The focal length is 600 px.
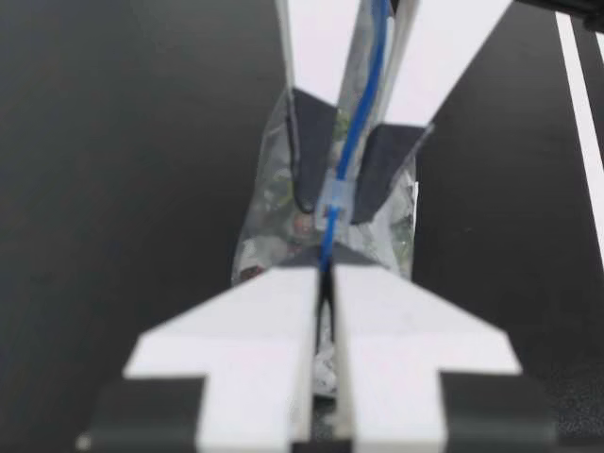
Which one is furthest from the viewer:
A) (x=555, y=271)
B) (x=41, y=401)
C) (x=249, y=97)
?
(x=249, y=97)

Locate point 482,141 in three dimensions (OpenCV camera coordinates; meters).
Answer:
(0.100, -0.051, 0.373)

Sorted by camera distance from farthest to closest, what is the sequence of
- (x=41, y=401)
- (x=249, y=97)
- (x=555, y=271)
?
(x=249, y=97) → (x=555, y=271) → (x=41, y=401)

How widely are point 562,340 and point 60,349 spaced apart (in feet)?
0.767

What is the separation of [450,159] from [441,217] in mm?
48

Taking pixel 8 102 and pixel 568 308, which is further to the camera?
pixel 8 102

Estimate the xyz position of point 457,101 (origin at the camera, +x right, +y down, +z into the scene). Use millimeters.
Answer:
(90, -80, 396)

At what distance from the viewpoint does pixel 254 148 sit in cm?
35.7

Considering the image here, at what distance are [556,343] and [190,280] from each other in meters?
0.180

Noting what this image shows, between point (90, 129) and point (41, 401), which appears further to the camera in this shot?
point (90, 129)

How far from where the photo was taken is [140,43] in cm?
41.5

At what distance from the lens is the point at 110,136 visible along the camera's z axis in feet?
1.172

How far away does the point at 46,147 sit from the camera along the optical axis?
35.0cm

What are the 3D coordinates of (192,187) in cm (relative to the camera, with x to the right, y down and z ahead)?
(-7.2, -2.0, 33.6)

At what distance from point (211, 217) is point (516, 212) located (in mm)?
169

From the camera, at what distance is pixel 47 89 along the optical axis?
1.250 feet

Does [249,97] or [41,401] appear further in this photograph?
[249,97]

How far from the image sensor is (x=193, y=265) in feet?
0.994

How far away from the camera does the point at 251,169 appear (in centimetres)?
34.7

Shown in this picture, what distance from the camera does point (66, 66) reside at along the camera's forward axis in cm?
39.6

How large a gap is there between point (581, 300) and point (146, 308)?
215mm

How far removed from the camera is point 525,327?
0.958 feet

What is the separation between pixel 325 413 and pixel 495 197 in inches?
6.40
